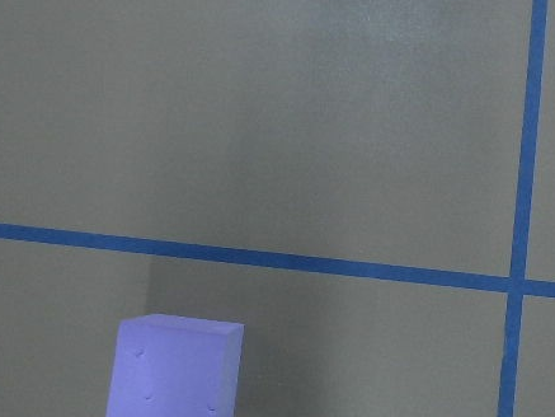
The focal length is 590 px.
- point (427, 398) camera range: 367 mm
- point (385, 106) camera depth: 389 mm
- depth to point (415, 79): 389 mm
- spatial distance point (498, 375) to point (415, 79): 201 mm
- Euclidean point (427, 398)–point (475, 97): 200 mm
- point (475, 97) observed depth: 383 mm
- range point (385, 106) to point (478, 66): 67 mm
